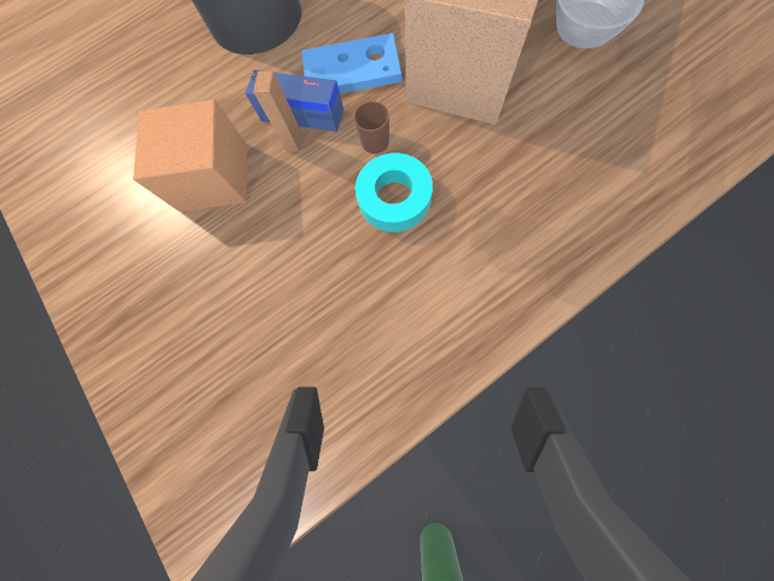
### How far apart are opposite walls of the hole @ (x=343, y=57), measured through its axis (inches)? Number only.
0.4

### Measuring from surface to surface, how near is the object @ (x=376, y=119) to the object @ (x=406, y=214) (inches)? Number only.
0.6

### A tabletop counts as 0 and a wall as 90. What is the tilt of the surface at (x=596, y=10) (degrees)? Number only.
1

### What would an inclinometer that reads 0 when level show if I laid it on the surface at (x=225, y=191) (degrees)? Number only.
90

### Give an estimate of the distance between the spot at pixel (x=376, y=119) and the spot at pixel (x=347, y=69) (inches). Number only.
2.7

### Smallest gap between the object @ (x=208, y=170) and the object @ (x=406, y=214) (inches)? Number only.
4.1

